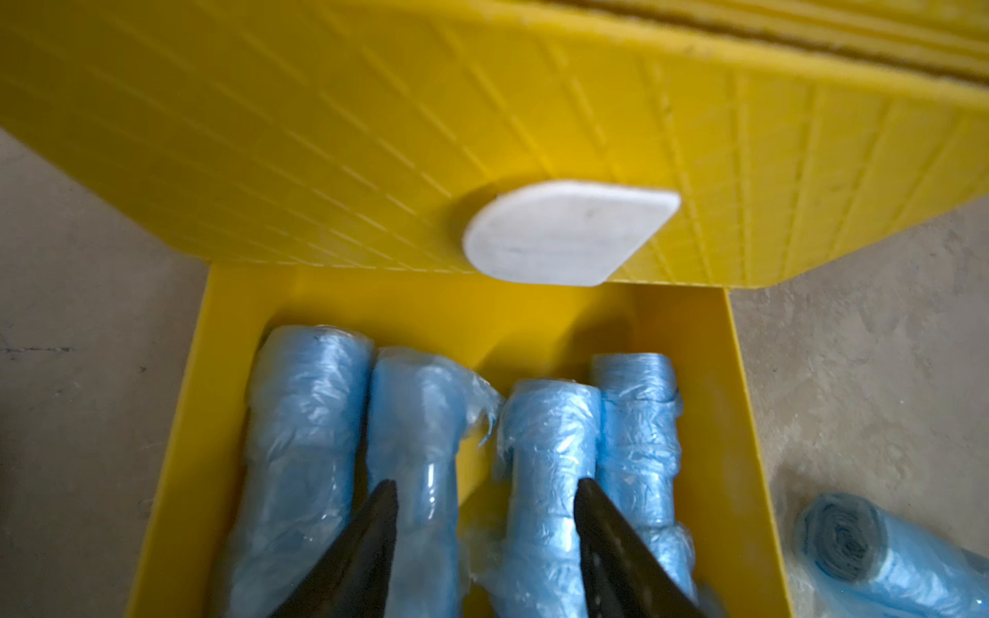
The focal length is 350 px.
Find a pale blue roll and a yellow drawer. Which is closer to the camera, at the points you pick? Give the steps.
Pale blue roll: pixel (307, 393), depth: about 12.2 cm
Yellow drawer: pixel (516, 331), depth: about 17.8 cm
Depths: 12.2 < 17.8
Answer: pale blue roll
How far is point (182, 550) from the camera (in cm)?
9.7
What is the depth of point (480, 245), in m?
0.070
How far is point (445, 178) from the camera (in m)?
0.065
